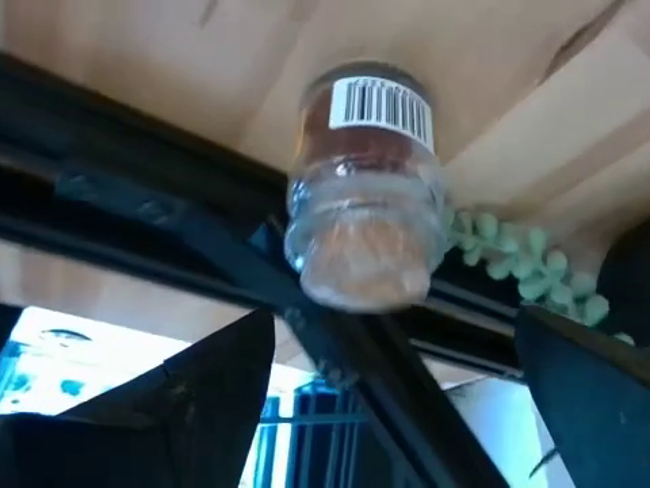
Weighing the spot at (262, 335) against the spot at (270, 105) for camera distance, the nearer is the spot at (262, 335).
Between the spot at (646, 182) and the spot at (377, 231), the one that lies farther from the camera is the spot at (646, 182).
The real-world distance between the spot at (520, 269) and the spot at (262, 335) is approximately 4.8 inches.
